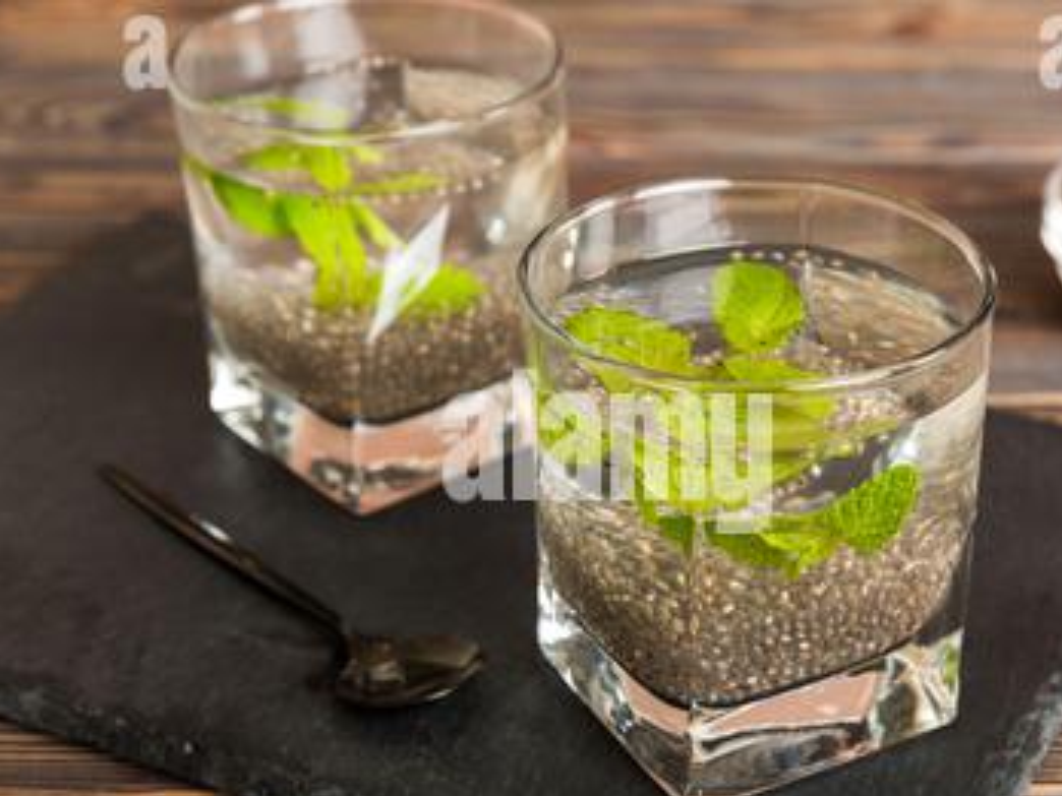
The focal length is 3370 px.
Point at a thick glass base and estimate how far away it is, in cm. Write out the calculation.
Pixel: (755, 724)
Opposite edges: (575, 693), (953, 718)
Size in pixels = √((953 − 575)² + (718 − 693)²) = 379 px
Actual size ≈ 6.4 cm
Distance from the camera = focal length × actual size ÷ size in pixels = 3370 × 6.4 ÷ 379 = 56.9 cm
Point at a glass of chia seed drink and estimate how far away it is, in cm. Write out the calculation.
Pixel: (758, 474)
Opposite edges: (752, 181), (758, 791)
Size in pixels = √((758 − 752)² + (791 − 181)²) = 610 px
Actual size ≈ 10.2 cm
Distance from the camera = focal length × actual size ÷ size in pixels = 3370 × 10.2 ÷ 610 = 56.4 cm
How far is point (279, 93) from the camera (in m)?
0.684
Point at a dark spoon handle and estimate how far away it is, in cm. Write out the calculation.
Pixel: (221, 547)
Opposite edges: (102, 468), (346, 632)
Size in pixels = √((346 − 102)² + (632 − 468)²) = 294 px
Actual size ≈ 5.6 cm
Distance from the camera = focal length × actual size ÷ size in pixels = 3370 × 5.6 ÷ 294 = 64.2 cm
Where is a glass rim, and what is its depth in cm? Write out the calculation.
Pixel: (798, 190)
Opposite edges: (517, 269), (993, 300)
Size in pixels = √((993 − 517)² + (300 − 269)²) = 477 px
Actual size ≈ 7.8 cm
Distance from the camera = focal length × actual size ÷ size in pixels = 3370 × 7.8 ÷ 477 = 55.1 cm
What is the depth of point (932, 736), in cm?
58.2
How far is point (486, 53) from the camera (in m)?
0.684
